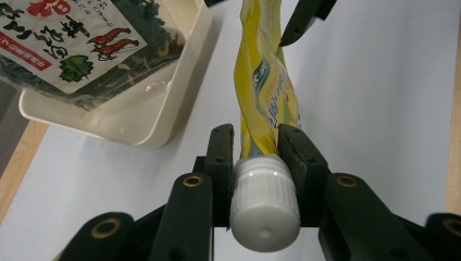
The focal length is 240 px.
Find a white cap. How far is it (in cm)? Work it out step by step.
Pixel: (263, 200)
Edges: (231, 209), (296, 200)
Apparent size = sqrt((296 - 231)**2 + (209 - 200)**2) = 66 px
Real size ~ 2.1 cm
Depth = focal length * real size / apparent size = 240 * 2.1 / 66 = 7.6 cm
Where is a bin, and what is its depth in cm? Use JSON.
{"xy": [158, 121], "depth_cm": 25.5}
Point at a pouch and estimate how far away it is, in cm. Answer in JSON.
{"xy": [266, 103], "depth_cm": 10.6}
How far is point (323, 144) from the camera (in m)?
0.257
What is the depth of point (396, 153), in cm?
23.8
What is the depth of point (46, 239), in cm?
30.0
